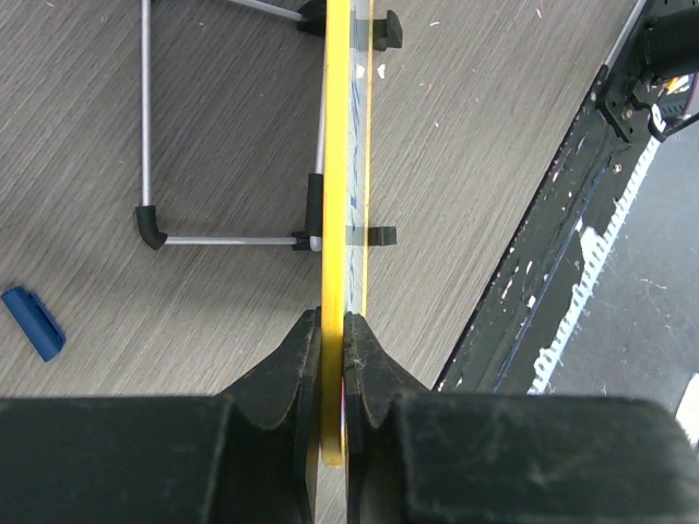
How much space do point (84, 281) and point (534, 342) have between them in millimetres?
390

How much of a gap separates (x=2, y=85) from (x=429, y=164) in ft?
0.922

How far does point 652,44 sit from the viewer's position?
1.584 feet

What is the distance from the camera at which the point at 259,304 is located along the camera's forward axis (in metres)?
0.316

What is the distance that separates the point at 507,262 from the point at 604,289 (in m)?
0.154

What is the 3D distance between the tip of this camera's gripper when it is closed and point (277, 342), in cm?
18.5

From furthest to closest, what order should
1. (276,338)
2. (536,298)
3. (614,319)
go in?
(614,319)
(536,298)
(276,338)

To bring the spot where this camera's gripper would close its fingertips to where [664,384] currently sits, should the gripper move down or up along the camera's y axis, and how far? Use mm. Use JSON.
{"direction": "down", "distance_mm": 136}

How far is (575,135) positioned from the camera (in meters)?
0.466

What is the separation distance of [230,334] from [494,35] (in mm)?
325

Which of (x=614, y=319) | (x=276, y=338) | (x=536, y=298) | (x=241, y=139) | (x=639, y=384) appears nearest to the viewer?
(x=241, y=139)

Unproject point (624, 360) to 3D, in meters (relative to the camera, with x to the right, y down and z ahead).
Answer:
(0.315, 0.113, 0.544)

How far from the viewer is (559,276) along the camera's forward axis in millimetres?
471

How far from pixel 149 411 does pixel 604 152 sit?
54.8 cm

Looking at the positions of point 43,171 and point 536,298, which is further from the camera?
point 536,298

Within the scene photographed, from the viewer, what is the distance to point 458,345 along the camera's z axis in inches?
16.37

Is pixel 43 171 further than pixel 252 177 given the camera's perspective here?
No

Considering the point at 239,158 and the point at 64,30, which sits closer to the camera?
the point at 64,30

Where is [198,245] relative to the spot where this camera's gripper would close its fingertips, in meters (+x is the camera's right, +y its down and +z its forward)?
(-0.088, -0.029, 0.142)

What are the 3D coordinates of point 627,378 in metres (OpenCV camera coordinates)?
(0.323, 0.135, 0.552)

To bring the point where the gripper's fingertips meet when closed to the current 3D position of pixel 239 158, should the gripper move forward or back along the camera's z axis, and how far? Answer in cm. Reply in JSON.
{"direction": "forward", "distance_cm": 15.0}

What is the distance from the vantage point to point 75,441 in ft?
0.105

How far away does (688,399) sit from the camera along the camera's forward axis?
626 mm

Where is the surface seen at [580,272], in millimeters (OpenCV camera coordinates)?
(236, 11, 487)

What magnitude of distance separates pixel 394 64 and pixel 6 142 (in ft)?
0.837

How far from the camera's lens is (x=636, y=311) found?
1.795ft

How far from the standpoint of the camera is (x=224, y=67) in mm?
289
